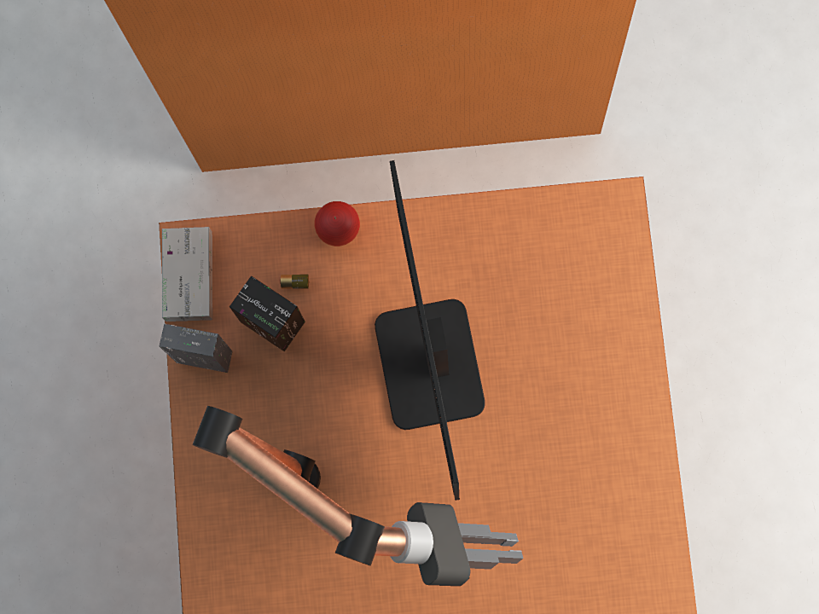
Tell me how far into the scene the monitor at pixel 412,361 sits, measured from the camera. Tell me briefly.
Roughly 2.94 m from the viewpoint.
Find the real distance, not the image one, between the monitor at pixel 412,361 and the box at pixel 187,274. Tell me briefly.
Approximately 0.44 m.
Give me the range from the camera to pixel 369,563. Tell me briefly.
I'd say 2.47 m.
